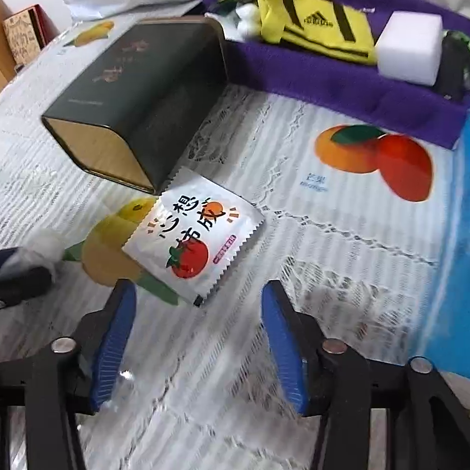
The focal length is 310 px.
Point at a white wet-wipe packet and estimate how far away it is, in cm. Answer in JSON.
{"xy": [192, 234], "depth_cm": 17.2}
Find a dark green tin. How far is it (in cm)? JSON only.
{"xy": [142, 93], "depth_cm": 15.7}
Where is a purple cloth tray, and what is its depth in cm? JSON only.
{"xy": [342, 84], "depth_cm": 17.9}
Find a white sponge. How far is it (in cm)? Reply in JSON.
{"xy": [411, 44], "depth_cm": 16.8}
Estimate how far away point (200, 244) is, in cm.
16.8
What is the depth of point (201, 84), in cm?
19.5
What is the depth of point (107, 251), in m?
0.182
